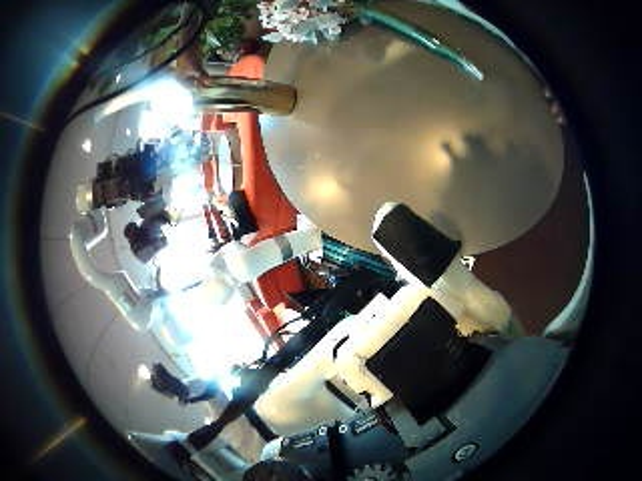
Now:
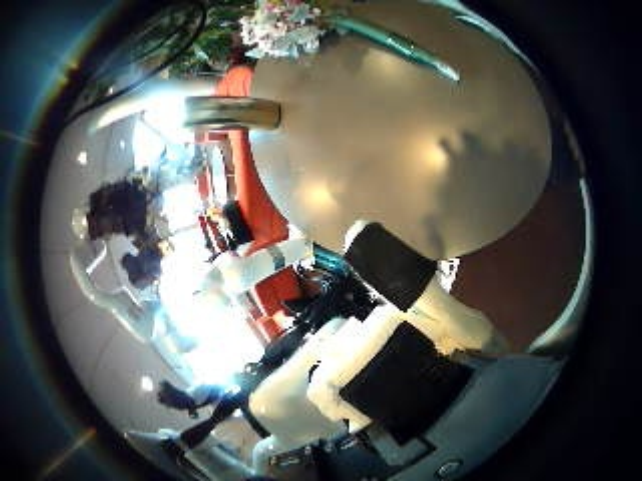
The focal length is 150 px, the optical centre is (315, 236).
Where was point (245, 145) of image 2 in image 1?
[255, 132]
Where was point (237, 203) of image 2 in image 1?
[243, 192]
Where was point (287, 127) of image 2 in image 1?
[302, 113]
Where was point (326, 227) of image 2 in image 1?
[338, 217]
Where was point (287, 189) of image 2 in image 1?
[300, 176]
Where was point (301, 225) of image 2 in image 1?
[311, 215]
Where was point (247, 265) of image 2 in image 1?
[253, 254]
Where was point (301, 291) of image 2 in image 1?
[305, 285]
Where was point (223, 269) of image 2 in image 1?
[228, 258]
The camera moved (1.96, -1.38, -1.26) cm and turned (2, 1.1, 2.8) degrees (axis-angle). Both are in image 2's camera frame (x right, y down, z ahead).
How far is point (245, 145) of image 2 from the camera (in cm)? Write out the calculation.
Match in image 1: (255, 132)
Lens distortion: too large to triangulate
Estimated depth ≈ 87.5 cm
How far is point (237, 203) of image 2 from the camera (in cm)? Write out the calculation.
Match in image 1: (243, 192)
Lens distortion: too large to triangulate
Estimated depth ≈ 114.1 cm
